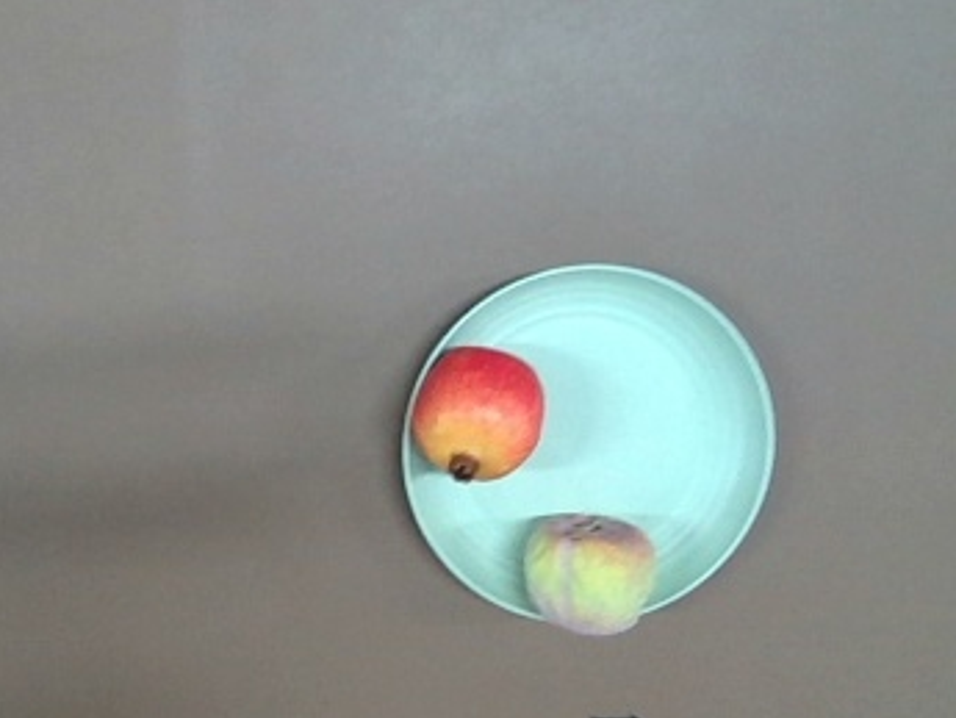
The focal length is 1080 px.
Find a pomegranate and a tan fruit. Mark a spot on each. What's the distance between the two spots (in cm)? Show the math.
Pomegranate: pixel (478, 411), depth ≈ 57.9 cm
Tan fruit: pixel (588, 572), depth ≈ 61.0 cm
Gap across the image ≈ 11.5 cm
Depth gap = 61.0 - 57.9 = 3.1 cm
Total distance = √(gap across the image² + depth gap²) = √(11.5² + 3.1²) = 11.9 cm
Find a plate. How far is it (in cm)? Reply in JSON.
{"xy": [671, 406], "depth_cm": 65.7}
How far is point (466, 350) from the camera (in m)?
0.609
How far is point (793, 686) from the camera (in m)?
0.689
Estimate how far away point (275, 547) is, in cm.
68.3
